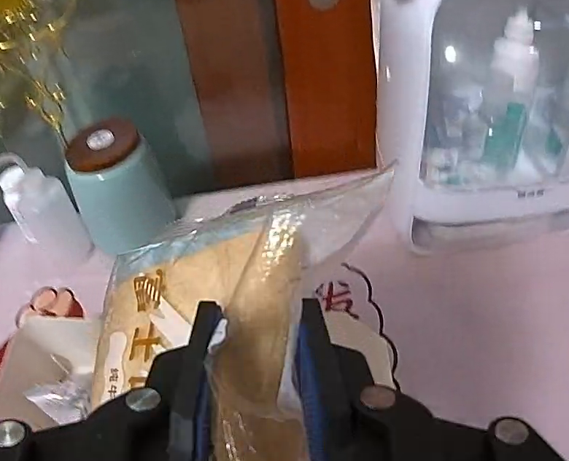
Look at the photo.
Q: is the spot at [437, 242] closer than 20 cm to the camera
A: no
Q: Can you see whether the spot at [249, 433] or the spot at [457, 347] is farther from the camera?
A: It's the spot at [457, 347].
Q: Estimate the distance from the camera to the spot at [250, 316].
A: It's roughly 13.9 cm from the lens.
